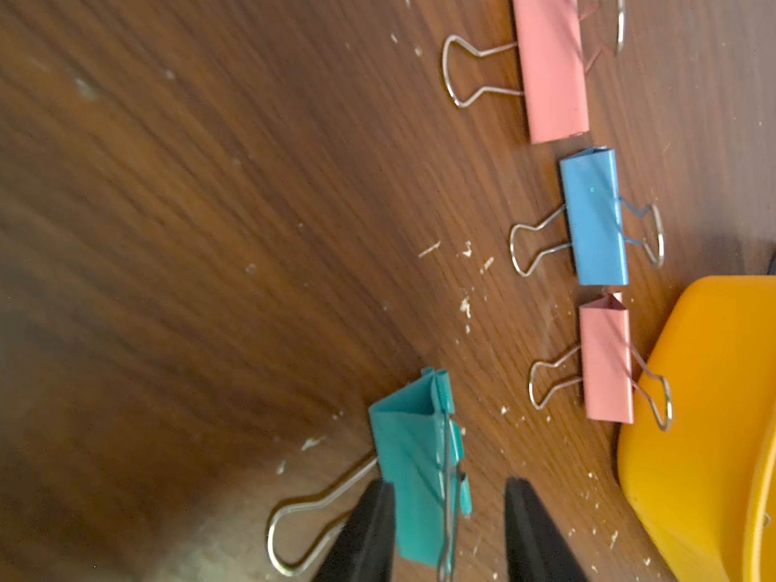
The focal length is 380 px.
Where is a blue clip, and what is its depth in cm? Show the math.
Pixel: (593, 216)
Edge pixels: (587, 149), (587, 285)
Size in the image = 285 - 149 = 136 px
Actual size ≈ 5.3 cm
Depth = focal length · actual size / size in the image = 380 · 5.3 / 136 = 14.8 cm
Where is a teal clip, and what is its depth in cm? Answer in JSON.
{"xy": [417, 466], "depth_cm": 11.5}
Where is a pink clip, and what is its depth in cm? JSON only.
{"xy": [549, 46], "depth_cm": 13.2}
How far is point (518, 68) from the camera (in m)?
0.143
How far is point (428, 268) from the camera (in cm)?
12.6
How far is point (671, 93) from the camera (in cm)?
21.5
